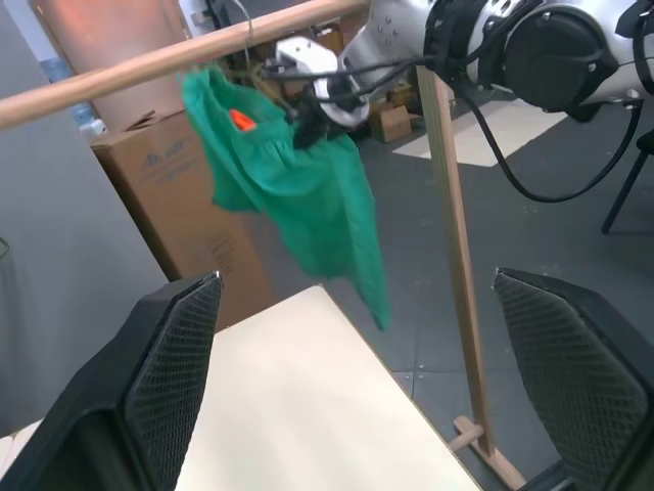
the spot at (385, 385) camera distance (centimeters) = 40
depth order the spot at (137, 127) vs the wooden rail at (122, 72) - farther = spot at (137, 127)
more remote of the spot at (268, 147) and the spot at (615, 75) = spot at (268, 147)
the spot at (448, 450) z-depth (centimeters) = 33
the teal-green shorts at (297, 174) camera distance (centimeters) = 41
measured depth of the spot at (376, 54) (centimeters) = 33
